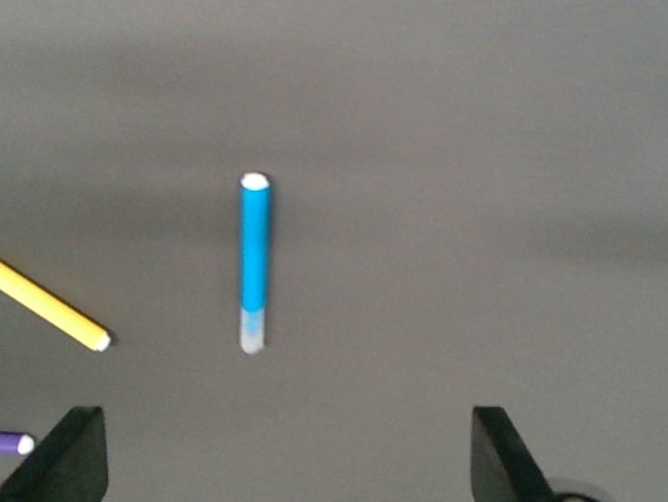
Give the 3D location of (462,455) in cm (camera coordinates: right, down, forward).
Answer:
(9.7, 15.4, 48.5)

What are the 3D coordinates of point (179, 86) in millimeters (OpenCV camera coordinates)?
(-92, -98, 363)

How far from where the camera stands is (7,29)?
0.356 metres

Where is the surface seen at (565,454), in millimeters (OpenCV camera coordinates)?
(170, 149, 472)

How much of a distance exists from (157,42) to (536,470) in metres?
0.313

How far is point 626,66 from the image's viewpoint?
13.06 inches

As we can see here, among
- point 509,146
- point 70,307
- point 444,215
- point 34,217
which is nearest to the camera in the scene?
point 509,146

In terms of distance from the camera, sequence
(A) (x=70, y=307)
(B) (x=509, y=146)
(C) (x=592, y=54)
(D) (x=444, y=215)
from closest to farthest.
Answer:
(C) (x=592, y=54)
(B) (x=509, y=146)
(D) (x=444, y=215)
(A) (x=70, y=307)

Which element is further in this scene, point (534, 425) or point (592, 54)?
point (534, 425)

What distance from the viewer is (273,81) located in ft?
1.168

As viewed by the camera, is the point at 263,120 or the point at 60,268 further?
the point at 60,268

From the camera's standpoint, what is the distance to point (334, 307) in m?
0.430

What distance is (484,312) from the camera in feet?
1.375

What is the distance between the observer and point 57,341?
47.3 centimetres

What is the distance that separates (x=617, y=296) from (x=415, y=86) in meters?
0.188

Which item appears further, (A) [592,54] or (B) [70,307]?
(B) [70,307]

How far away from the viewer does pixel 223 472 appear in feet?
1.716

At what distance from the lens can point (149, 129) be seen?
0.379 m

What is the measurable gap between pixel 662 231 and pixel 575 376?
0.119m

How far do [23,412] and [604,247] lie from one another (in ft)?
1.512

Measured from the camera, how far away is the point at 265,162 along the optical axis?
0.382 m

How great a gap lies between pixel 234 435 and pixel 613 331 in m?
0.289

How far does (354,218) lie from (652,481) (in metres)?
0.305
